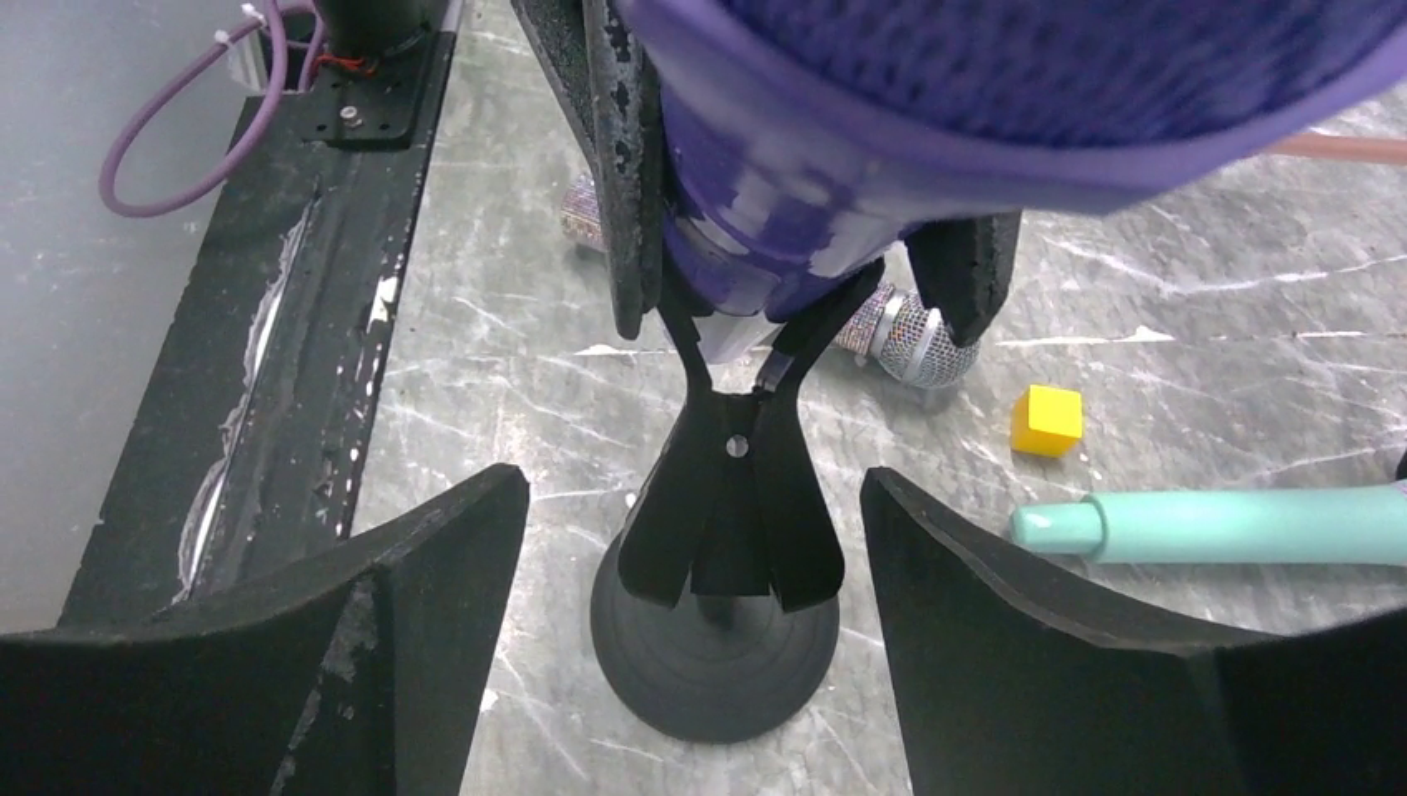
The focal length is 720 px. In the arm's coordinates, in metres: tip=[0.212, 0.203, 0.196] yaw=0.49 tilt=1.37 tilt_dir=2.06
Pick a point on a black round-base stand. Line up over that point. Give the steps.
Black round-base stand: pixel (715, 664)
Spot straight below the gripper: (688, 485)
Gap right in the image ≈ 0.006 m
Gap up in the image ≈ -0.008 m
Image right, in the arm's axes = (cos(yaw), sin(yaw)) = (cos(0.49), sin(0.49)) = (0.882, 0.471)
Image up, in the arm's axes = (-sin(yaw), cos(yaw)) = (-0.471, 0.882)
Move = gap right × image right + gap up × image up = 0.006 × (0.882, 0.471) + (-0.008) × (-0.471, 0.882) = (0.009, -0.004) m
Target = tip + move = (0.212, 0.203) + (0.009, -0.004) = (0.221, 0.199) m
Length of the move = √(0.009² + (-0.004)²) = 0.010 m
Lined up already (within 0.02 m)? 0.010 < 0.02, so yes
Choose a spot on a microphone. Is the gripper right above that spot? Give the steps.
Microphone: pixel (891, 332)
Spot straight below the gripper: (688, 485)
Gap right in the image ≈ 0.090 m
Gap up in the image ≈ 0.140 m
Image right, in the arm's axes = (cos(yaw), sin(yaw)) = (cos(0.49), sin(0.49)) = (0.882, 0.471)
Image up, in the arm's axes = (-sin(yaw), cos(yaw)) = (-0.471, 0.882)
Move = gap right × image right + gap up × image up = 0.090 × (0.882, 0.471) + 0.140 × (-0.471, 0.882) = (0.013, 0.166) m
Target = tip + move = (0.212, 0.203) + (0.013, 0.166) = (0.225, 0.369) m
Length of the move = √(0.013² + 0.166²) = 0.167 m
Lined up (within 0.02 m)? 0.167 ≥ 0.02, so no
